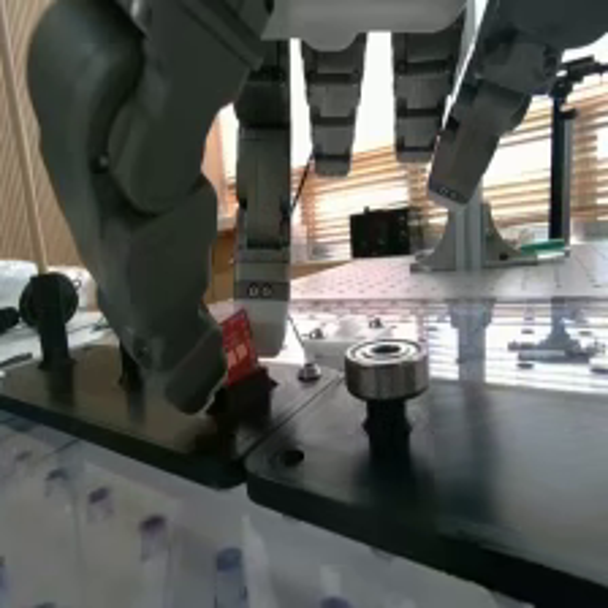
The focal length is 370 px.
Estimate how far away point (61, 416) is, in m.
0.146
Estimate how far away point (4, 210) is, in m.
2.043
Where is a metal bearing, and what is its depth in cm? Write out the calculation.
Location: (378, 370)
Edge pixels: (346, 370), (427, 370)
Size in the image = 427 − 346 = 81 px
Physical size ≈ 2.2 cm
Distance from the camera = focal length × physical size ÷ size in the image = 370 × 2.2 ÷ 81 = 10.0 cm
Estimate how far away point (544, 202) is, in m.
2.070
